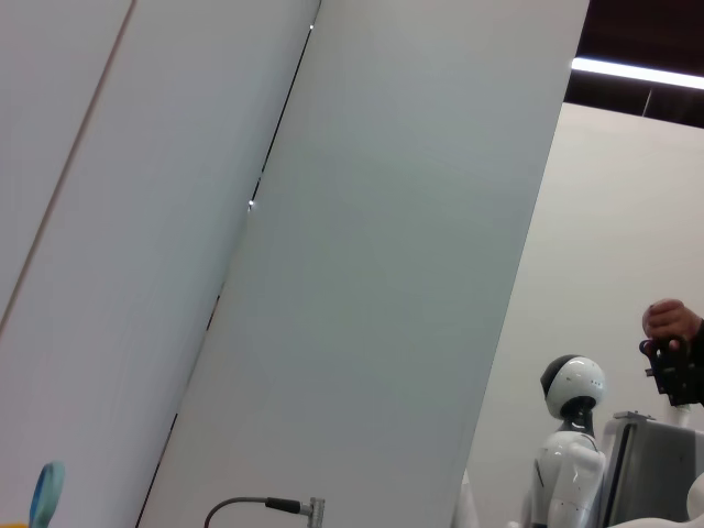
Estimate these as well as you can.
[request] Give me the range from the camera to the surface at (x=404, y=392). Measure in m.
[reply] 0.89 m
[request] Give me the depth of the surface at (x=657, y=64). Measure in m.
[reply] 3.81 m
[request] How far does the surface at (x=561, y=305) sit from the surface at (x=657, y=64) in m?
[reply] 1.81 m
[request] Quick one: depth of the surface at (x=561, y=305) in m?
[reply] 2.86 m
[request] depth from camera for the surface at (x=576, y=255)
Measure in m.
[reply] 2.91 m
[request] depth from camera for the surface at (x=639, y=283)
Measure in m.
[reply] 2.84 m
[request] Checking: how far is the surface at (x=559, y=243) from my camera right now in m?
[reply] 2.94 m
[request] Estimate how far from the lens the surface at (x=464, y=102) is. Measure in m.
[reply] 0.96 m
